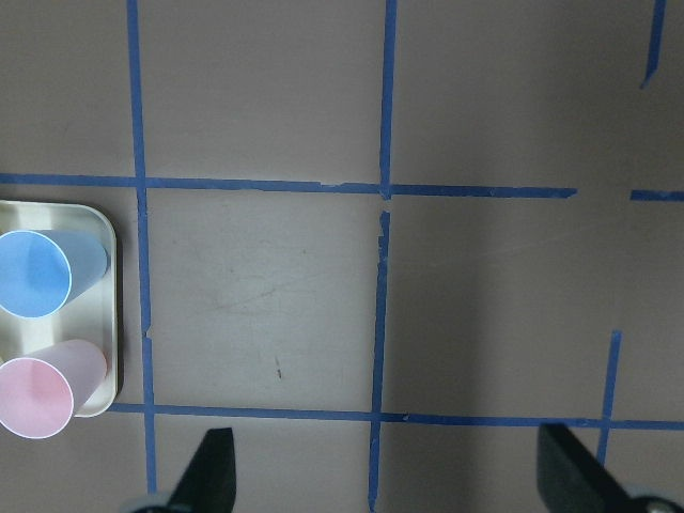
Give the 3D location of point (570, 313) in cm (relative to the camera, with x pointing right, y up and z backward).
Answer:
(22.7, -5.6, -50.0)

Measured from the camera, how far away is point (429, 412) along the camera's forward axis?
0.521m

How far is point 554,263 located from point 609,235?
5.9cm

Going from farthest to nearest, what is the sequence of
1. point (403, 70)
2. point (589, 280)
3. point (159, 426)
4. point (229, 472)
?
point (159, 426) → point (589, 280) → point (403, 70) → point (229, 472)

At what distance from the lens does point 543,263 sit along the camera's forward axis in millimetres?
492

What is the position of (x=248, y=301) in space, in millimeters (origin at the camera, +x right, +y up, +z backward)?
(-98, -44, -505)

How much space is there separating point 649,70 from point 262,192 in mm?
381

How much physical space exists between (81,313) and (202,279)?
0.428 feet

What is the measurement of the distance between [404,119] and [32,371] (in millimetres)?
432

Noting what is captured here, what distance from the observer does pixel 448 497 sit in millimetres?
538

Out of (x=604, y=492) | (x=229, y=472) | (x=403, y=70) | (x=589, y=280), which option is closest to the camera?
(x=604, y=492)

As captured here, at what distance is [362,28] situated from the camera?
0.458 meters

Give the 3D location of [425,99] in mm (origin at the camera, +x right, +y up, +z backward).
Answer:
(76, 150, -467)

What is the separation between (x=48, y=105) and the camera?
475 millimetres

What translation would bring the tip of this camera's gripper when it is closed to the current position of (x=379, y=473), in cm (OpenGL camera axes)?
(2.5, -17.5, -37.5)

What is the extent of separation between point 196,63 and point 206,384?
1.052 feet

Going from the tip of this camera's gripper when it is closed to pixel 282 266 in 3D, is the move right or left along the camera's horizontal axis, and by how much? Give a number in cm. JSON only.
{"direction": "left", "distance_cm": 7.5}

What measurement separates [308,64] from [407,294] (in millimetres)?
241

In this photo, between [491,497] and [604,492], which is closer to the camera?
[604,492]

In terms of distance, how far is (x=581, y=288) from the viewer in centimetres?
49.5

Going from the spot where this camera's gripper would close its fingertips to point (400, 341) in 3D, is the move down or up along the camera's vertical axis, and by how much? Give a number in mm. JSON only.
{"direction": "down", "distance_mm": 28}

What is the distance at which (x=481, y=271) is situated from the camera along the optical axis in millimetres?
495

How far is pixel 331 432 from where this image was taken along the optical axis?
0.528 m

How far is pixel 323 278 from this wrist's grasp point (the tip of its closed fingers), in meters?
0.343

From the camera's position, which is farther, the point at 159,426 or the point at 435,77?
the point at 159,426

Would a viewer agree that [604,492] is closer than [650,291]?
Yes

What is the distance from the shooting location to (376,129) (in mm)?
473
